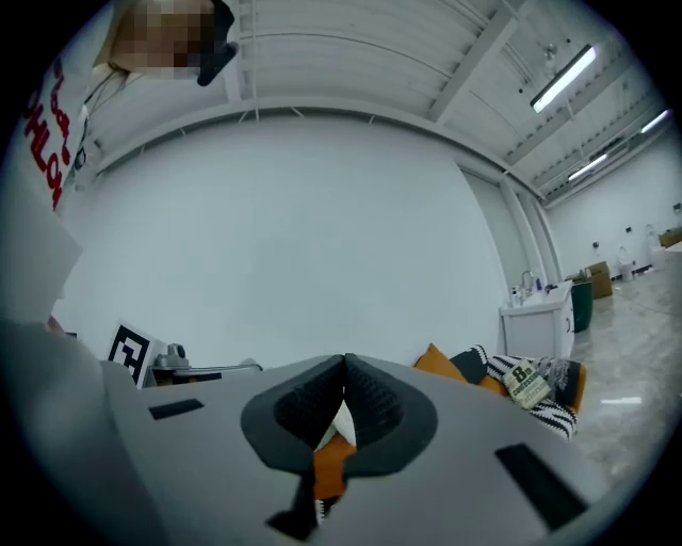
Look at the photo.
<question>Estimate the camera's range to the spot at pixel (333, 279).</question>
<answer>I'd estimate 0.767 metres.</answer>
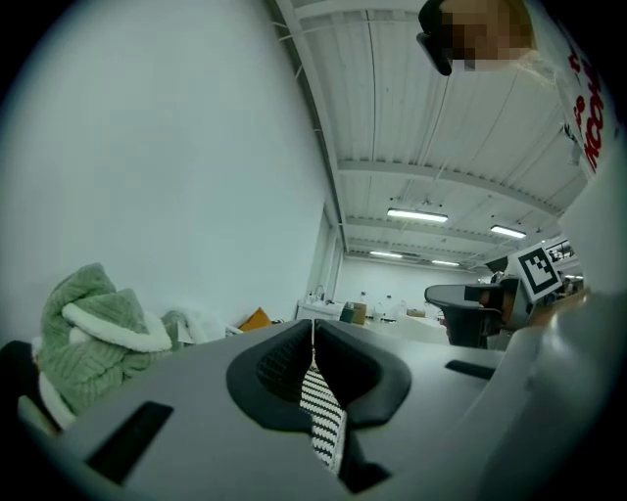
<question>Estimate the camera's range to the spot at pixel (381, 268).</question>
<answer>I'd estimate 5.394 metres.</answer>
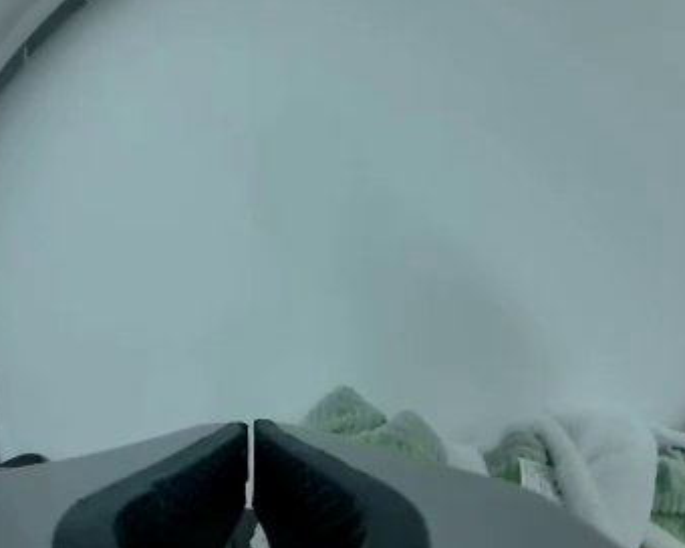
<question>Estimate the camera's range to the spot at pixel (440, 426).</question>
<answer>I'd estimate 0.512 metres.</answer>
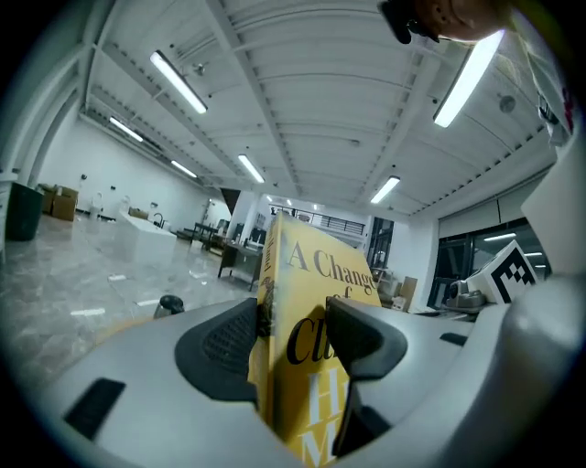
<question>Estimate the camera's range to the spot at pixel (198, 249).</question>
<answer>I'd estimate 4.215 metres.</answer>
